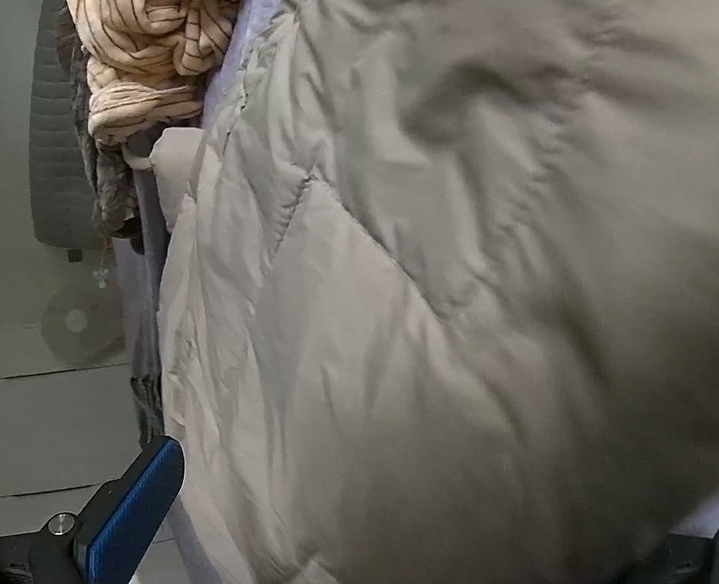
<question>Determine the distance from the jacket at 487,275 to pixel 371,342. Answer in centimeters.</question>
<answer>2.7 cm.</answer>
